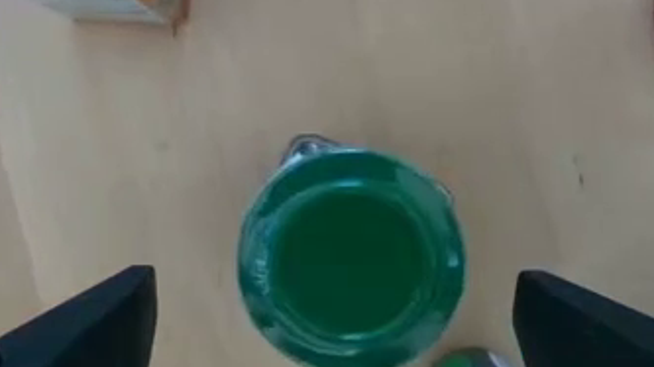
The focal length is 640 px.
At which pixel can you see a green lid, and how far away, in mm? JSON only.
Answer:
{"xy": [350, 262], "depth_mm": 123}

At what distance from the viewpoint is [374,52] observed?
0.227 metres

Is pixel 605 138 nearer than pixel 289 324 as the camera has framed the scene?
No

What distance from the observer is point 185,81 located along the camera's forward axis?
226 mm

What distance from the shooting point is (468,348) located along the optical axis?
232 millimetres

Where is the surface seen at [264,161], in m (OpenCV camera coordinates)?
(-0.023, -0.008, 0.228)

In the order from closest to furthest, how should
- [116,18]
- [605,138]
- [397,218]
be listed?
[397,218] → [116,18] → [605,138]

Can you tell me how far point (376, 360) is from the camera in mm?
124

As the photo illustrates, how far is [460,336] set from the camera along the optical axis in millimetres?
233

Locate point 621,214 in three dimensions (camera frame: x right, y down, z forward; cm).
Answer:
(10.3, 1.1, 23.2)

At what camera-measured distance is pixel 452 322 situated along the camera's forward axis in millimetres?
233

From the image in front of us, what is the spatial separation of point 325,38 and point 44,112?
0.106 meters

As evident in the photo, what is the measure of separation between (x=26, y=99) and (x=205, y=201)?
0.250 feet

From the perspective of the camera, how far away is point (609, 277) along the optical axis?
233 mm

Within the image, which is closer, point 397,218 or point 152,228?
point 397,218

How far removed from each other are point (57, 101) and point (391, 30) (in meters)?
0.124

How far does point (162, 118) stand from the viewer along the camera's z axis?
22.7 cm

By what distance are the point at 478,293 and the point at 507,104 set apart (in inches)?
2.66
